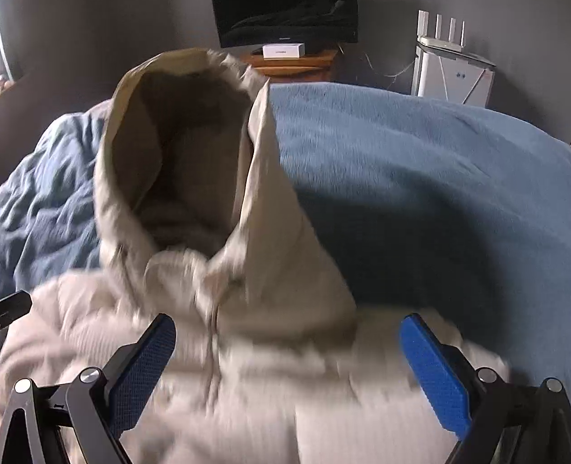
Prompt: What's the z-distance of pixel (132, 248) from the camera (cm)?
Response: 21.5 centimeters from the camera.

Prompt: Checking: how far is pixel (197, 368) from my camera right now (cm)?
Response: Approximately 21.0 centimeters.

Prompt: How far back from the lens is pixel (101, 93) (cm)?
Response: Roughly 144.3 centimeters from the viewpoint.

Prompt: Estimate the real-world distance between pixel (222, 104) and pixel (132, 248). Give it in cm.
Response: Estimated: 16.6 centimeters.

